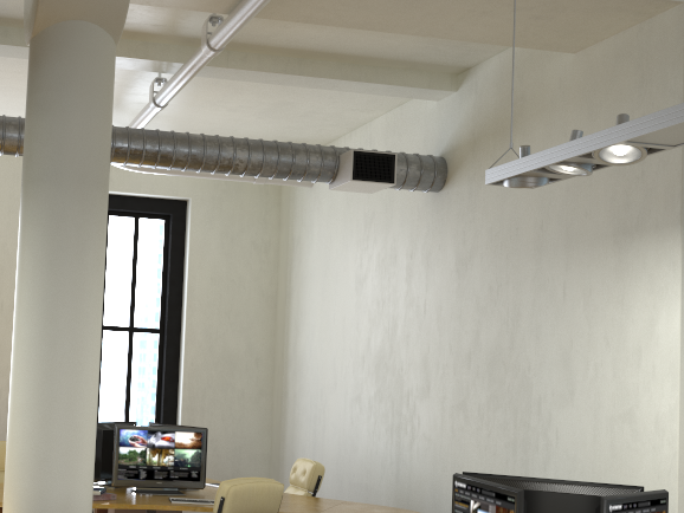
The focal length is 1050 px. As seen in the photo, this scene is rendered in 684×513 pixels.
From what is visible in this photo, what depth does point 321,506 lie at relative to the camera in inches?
335

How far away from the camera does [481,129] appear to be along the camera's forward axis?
30.2ft

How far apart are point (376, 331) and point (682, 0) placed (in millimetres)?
4476

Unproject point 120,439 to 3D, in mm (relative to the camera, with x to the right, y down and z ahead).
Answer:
(-1772, 1492, 8389)

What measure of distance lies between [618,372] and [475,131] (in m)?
2.70

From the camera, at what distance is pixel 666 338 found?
701 centimetres

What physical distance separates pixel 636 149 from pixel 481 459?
3858 millimetres

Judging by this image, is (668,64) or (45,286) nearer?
(45,286)

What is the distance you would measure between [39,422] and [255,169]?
12.7ft

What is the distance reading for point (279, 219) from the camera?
13.4 metres

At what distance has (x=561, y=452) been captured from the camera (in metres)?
7.83

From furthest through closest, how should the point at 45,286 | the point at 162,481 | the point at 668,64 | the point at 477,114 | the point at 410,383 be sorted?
the point at 410,383 > the point at 477,114 > the point at 162,481 > the point at 668,64 > the point at 45,286

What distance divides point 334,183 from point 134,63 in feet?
6.58

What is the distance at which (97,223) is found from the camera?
233 inches

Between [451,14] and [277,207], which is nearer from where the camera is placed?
[451,14]

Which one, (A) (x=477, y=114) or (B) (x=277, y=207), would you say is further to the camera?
(B) (x=277, y=207)

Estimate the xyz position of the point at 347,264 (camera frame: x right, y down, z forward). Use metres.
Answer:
(0.04, 0.08, 11.43)

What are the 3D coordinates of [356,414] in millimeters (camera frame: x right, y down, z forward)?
(141, 1596, 10899)

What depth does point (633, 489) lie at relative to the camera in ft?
17.7

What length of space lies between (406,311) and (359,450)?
5.34 feet

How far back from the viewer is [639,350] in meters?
7.22

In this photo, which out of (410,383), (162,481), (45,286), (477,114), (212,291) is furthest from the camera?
(212,291)

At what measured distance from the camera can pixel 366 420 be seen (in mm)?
10687
